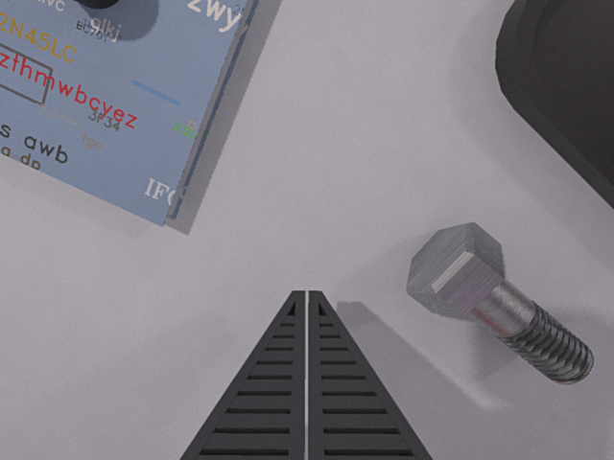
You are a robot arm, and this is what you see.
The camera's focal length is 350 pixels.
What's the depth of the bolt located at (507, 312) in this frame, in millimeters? 124
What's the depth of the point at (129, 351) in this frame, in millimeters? 164
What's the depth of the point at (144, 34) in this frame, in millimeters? 117
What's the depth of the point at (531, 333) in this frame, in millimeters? 126
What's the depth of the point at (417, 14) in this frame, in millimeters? 123
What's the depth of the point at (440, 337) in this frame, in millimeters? 156
